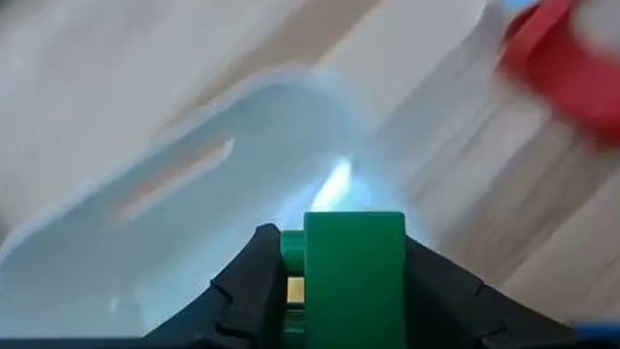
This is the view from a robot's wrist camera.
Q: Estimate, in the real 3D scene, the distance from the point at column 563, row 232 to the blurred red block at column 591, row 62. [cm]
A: 7.3 cm.
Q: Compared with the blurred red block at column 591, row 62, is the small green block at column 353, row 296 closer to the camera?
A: Yes.
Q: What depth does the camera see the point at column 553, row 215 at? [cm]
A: 19.8 cm.
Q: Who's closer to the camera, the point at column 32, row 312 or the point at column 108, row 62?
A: The point at column 32, row 312.
